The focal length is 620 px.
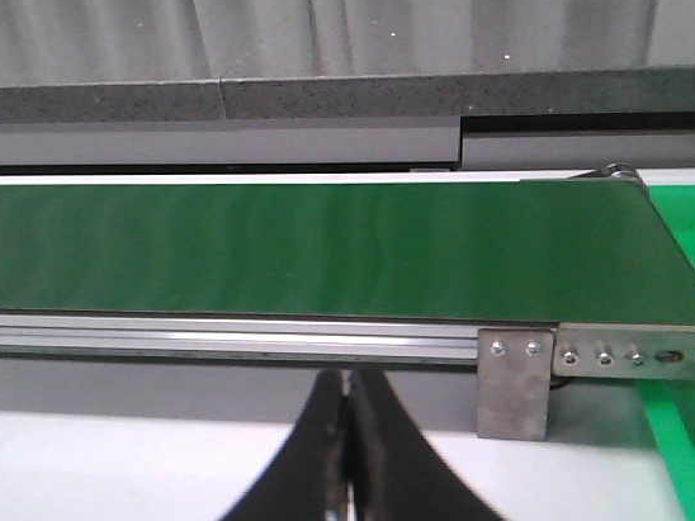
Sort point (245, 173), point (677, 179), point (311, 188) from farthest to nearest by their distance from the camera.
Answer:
1. point (245, 173)
2. point (677, 179)
3. point (311, 188)

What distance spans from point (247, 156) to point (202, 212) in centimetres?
23.4

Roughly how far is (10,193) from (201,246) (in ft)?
0.599

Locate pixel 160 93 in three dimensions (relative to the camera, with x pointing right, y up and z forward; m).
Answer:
(-0.177, 0.159, 0.588)

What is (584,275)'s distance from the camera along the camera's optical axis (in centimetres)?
31.4

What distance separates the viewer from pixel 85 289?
0.341 metres

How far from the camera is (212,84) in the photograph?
0.576 metres

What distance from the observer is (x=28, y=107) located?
2.011 feet

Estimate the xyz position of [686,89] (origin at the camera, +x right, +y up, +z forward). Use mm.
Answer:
(285, 144, 520)

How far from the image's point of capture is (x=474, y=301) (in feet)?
0.994

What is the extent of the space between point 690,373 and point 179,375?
0.278 m

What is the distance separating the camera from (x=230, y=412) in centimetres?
35.6

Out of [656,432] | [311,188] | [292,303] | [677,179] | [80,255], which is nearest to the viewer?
[656,432]

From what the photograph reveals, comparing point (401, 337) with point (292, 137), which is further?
point (292, 137)

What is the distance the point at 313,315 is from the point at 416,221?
0.104 metres

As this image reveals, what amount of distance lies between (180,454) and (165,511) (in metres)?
0.034

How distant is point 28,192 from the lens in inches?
17.92

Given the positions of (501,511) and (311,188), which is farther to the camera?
(311,188)

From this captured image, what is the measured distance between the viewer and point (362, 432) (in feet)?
0.295

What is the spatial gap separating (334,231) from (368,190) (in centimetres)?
5.4

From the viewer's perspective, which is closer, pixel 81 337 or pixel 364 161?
pixel 81 337

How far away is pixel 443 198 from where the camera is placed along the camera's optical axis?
397 millimetres

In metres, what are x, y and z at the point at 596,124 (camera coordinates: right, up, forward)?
(0.229, 0.125, 0.570)
